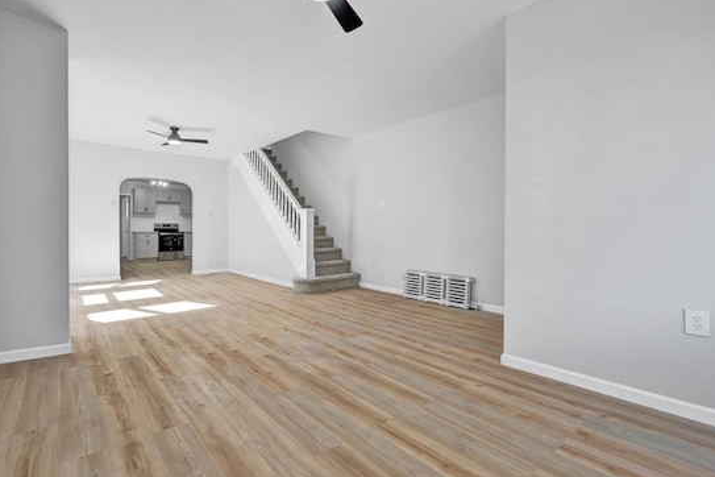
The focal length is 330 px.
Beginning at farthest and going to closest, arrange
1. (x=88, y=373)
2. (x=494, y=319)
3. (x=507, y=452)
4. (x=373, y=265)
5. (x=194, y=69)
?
(x=373, y=265)
(x=494, y=319)
(x=194, y=69)
(x=88, y=373)
(x=507, y=452)

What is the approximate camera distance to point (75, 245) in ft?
18.8

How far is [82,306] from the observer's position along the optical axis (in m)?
4.04

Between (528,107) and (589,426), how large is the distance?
1996mm

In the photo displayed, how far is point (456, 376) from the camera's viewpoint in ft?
7.71

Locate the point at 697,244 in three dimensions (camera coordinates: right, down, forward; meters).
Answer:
(1.78, 0.03, 1.91)

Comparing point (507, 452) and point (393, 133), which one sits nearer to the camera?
point (507, 452)

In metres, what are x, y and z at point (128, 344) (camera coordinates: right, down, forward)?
(-1.98, 0.91, 2.73)

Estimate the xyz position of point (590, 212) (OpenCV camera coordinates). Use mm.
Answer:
(1454, -164, 2220)

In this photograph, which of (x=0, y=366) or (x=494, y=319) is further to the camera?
(x=494, y=319)

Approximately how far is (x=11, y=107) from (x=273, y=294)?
360 cm

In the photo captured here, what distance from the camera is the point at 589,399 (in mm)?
2093

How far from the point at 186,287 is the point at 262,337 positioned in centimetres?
323

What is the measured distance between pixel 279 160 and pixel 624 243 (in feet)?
23.1

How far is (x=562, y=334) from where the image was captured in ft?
7.63

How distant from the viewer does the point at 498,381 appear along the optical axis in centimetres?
229

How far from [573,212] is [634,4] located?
124cm

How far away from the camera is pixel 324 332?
127 inches

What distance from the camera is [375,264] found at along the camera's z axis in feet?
18.5

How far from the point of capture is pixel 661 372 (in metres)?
2.01

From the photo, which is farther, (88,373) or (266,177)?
(266,177)

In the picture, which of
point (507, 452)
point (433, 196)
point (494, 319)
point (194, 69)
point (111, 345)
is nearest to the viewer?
point (507, 452)

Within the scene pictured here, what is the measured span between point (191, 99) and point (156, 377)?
3.33 metres
